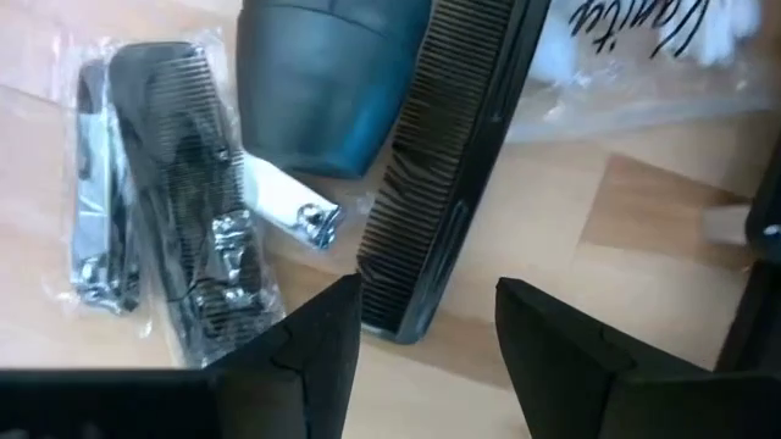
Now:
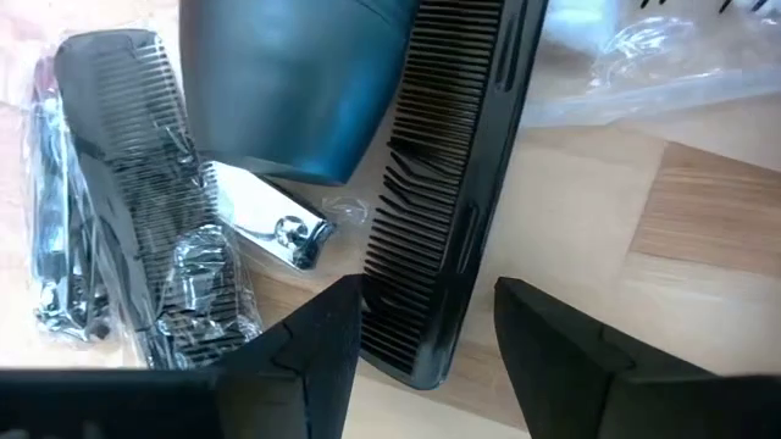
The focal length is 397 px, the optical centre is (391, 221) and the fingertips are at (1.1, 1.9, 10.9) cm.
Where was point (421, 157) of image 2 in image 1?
[419, 161]
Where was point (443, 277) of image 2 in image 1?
[430, 258]
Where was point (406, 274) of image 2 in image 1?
[398, 255]
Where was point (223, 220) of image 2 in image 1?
[250, 206]
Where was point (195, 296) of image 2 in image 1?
[227, 270]
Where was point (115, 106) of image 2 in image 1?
[161, 106]
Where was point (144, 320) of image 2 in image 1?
[177, 292]
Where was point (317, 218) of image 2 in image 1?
[333, 206]
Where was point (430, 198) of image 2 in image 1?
[423, 195]
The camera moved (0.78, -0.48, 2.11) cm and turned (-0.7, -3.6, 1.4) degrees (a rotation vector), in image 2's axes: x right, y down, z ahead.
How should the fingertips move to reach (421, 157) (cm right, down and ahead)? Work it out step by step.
Match in image 1: (419, 161)
Lens distortion: small
Without the rotation = (419, 161) rotated by (0.7, 3.6, -1.4) degrees = (443, 155)
Shift in x = 443 - 421 = 22 px
Pixels from centre = 443 - 391 = 52 px
Depth = (focal length * move right - pixels from centre * move ahead) / shift = (397 * 0.78 - 52 * 2.11) / 22 = (309.66 - 109.72) / 22 = 199.94 / 22 = 9.1 cm
Right of the camera = (x - centre x) * depth / focal length = (421 - 391) * 9.1 / 397 = 0.7 cm
Down from the camera = (y - centre y) * depth / focal length = (157 - 221) * 9.1 / 397 = -1.5 cm
From the fingertips = (right, down, depth) - fingertips = (0.7, -1.5, 9.1) - (1.1, 1.9, 10.9) = (-0.4, -3.4, -1.8) cm
Would closing now pinch that exact spot? no
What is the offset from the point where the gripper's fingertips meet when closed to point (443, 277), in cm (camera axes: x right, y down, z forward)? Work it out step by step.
Match in image 1: (430, 258)
Lens distortion: small
Without the rotation = (430, 258) rotated by (0.7, 3.6, -1.4) degrees = (456, 252)
Shift in y = 252 - 277 = -25 px
Pixels from centre = 252 - 221 = 31 px
Depth = (focal length * move down - pixels from centre * move ahead) / shift = (397 * (-0.48) - 31 * 2.11) / (-25) = (-190.56 - 65.41) / (-25) = -255.97 / (-25) = 10.2 cm
Right of the camera = (x - centre x) * depth / focal length = (443 - 391) * 10.2 / 397 = 1.3 cm
Down from the camera = (y - centre y) * depth / focal length = (277 - 221) * 10.2 / 397 = 1.4 cm
From the fingertips = (right, down, depth) - fingertips = (1.3, 1.4, 10.2) - (1.1, 1.9, 10.9) = (0.2, -0.5, -0.7) cm
Would closing now pinch that exact spot? yes
